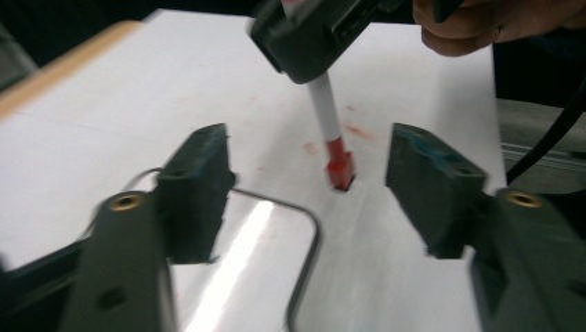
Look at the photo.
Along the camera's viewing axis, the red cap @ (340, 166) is seventeen centimetres out.
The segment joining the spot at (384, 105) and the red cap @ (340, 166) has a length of fifteen centimetres.
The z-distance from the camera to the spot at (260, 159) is twenty-six centimetres.
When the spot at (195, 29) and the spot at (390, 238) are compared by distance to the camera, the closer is the spot at (390, 238).
